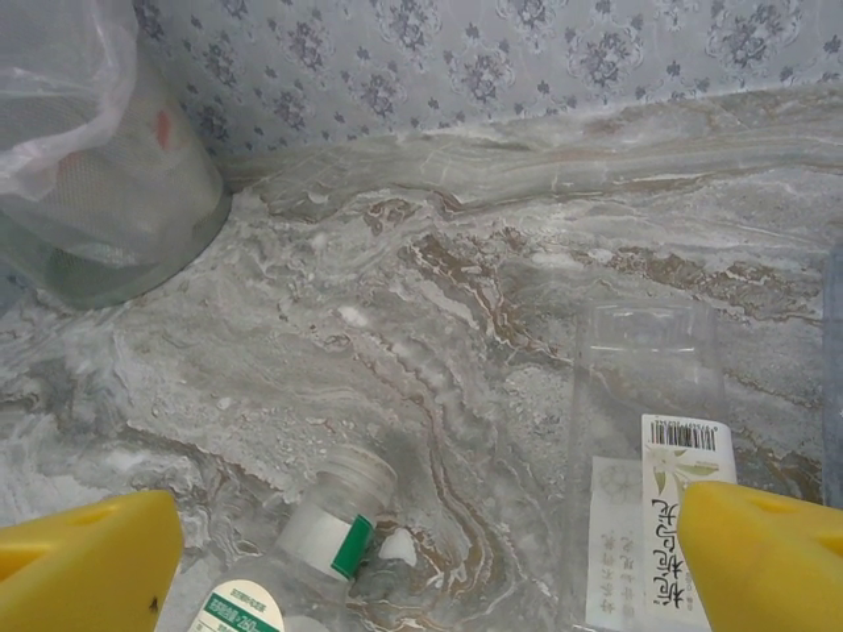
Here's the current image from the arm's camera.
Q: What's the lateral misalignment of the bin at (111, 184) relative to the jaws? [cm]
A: Left: 25.6 cm.
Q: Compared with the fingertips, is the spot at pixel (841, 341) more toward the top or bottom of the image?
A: Top.
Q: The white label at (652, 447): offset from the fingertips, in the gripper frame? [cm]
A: Right: 9.7 cm, down: 7.1 cm, forward: 10.3 cm.
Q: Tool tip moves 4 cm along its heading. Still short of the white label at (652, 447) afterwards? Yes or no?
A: Yes.
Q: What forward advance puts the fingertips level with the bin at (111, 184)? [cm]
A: About 35.7 cm.
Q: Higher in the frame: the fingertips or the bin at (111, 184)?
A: The bin at (111, 184).
